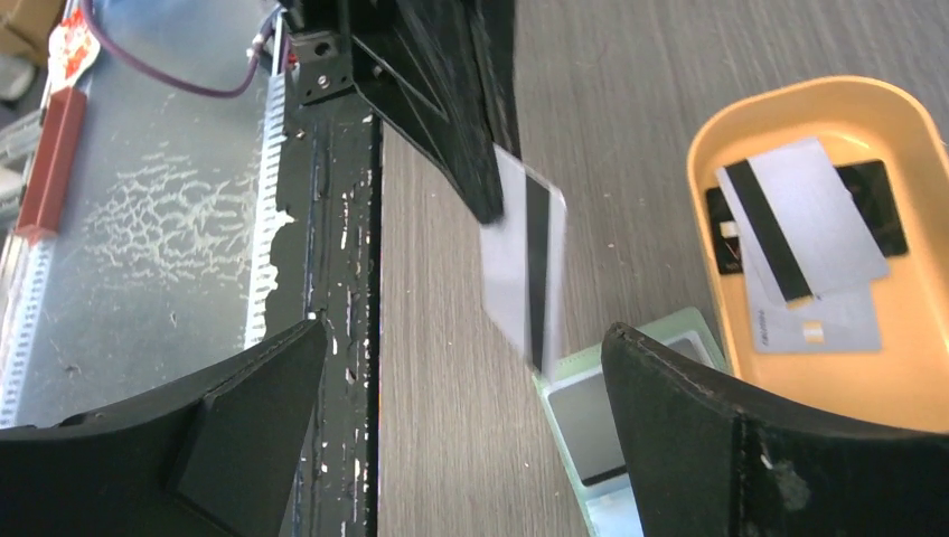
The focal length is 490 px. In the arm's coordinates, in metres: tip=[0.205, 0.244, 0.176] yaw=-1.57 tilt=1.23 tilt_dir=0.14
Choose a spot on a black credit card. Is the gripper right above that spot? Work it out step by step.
Black credit card: pixel (864, 178)
Spot straight below the gripper: (562, 382)
Gap right in the image ≈ 0.168 m
Gap up in the image ≈ 0.096 m
Image right, in the arm's axes = (cos(yaw), sin(yaw)) = (cos(-1.57), sin(-1.57)) = (0.001, -1.000)
Image up, in the arm's axes = (-sin(yaw), cos(yaw)) = (1.000, 0.001)
Move = gap right · image right + gap up · image up = 0.168 · (0.001, -1.000) + 0.096 · (1.000, 0.001) = (0.096, -0.168) m
New position = tip + move = (0.205, 0.244) + (0.096, -0.168) = (0.301, 0.076) m
Length of the move = √(0.096² + (-0.168)²) = 0.193 m
Lined up (within 0.02 m)? 0.193 ≥ 0.02, so no
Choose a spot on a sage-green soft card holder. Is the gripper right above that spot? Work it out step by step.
Sage-green soft card holder: pixel (574, 399)
Spot straight below the gripper: (562, 382)
Gap right in the image ≈ 0.006 m
Gap up in the image ≈ -0.011 m
Image right, in the arm's axes = (cos(yaw), sin(yaw)) = (cos(-1.57), sin(-1.57)) = (0.001, -1.000)
Image up, in the arm's axes = (-sin(yaw), cos(yaw)) = (1.000, 0.001)
Move = gap right · image right + gap up · image up = 0.006 · (0.001, -1.000) + (-0.011) · (1.000, 0.001) = (-0.011, -0.006) m
New position = tip + move = (0.205, 0.244) + (-0.011, -0.006) = (0.194, 0.238) m
Length of the move = √((-0.011)² + (-0.006)²) = 0.013 m
Lined up (within 0.02 m)? 0.013 < 0.02, so yes
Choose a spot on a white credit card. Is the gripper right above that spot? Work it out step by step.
White credit card: pixel (522, 241)
Spot straight below the gripper: (562, 382)
Gap right in the image ≈ 0.020 m (measured in the arm's xy plane; from this camera angle, the point appears left of the landing spot)
Gap up in the image ≈ 0.030 m
Image right, in the arm's axes = (cos(yaw), sin(yaw)) = (cos(-1.57), sin(-1.57)) = (0.001, -1.000)
Image up, in the arm's axes = (-sin(yaw), cos(yaw)) = (1.000, 0.001)
Move = gap right · image right + gap up · image up = 0.020 · (0.001, -1.000) + 0.030 · (1.000, 0.001) = (0.030, -0.020) m
New position = tip + move = (0.205, 0.244) + (0.030, -0.020) = (0.235, 0.224) m
Length of the move = √(0.030² + (-0.020)²) = 0.036 m
Lined up (within 0.02 m)? 0.036 ≥ 0.02, so no
